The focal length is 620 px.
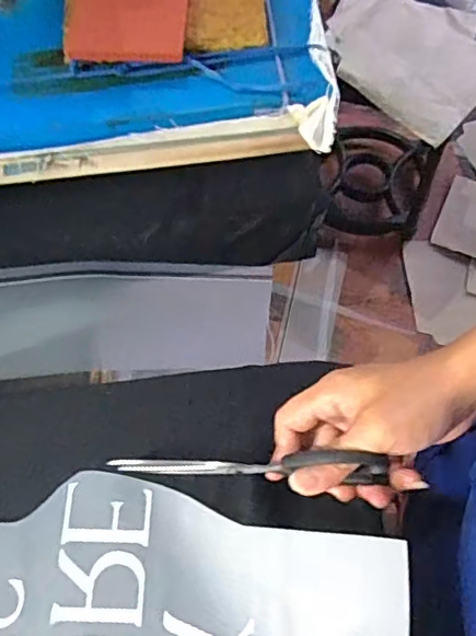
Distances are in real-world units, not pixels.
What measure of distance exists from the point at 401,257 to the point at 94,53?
1.236 meters

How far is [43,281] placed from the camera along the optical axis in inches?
22.89

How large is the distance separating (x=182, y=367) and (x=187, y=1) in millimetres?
326

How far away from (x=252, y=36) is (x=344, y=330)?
3.604 feet

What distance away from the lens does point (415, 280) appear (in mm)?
1522

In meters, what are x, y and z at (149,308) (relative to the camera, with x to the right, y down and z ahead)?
(-0.086, -0.010, 0.608)

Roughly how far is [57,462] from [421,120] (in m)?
0.960

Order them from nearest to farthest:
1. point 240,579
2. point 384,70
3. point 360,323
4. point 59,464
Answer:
point 240,579 → point 59,464 → point 384,70 → point 360,323

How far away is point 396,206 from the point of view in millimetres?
1553

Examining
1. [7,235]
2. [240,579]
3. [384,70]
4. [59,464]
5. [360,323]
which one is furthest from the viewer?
[360,323]

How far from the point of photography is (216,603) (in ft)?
1.308

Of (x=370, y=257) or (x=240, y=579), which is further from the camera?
(x=370, y=257)

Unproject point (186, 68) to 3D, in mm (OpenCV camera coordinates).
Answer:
(-35, -168, 419)

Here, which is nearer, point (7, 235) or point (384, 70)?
point (7, 235)

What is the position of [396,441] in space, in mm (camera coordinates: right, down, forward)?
(91, 71, 355)

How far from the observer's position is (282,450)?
40.3 centimetres

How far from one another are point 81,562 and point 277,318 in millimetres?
1094

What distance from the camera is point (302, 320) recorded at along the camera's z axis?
1.473 m

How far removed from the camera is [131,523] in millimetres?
422

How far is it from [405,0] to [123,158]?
102.1cm

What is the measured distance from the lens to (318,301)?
1.494 m

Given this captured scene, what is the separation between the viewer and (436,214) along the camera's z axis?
1.575 m

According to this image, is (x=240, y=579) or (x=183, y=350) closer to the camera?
(x=240, y=579)
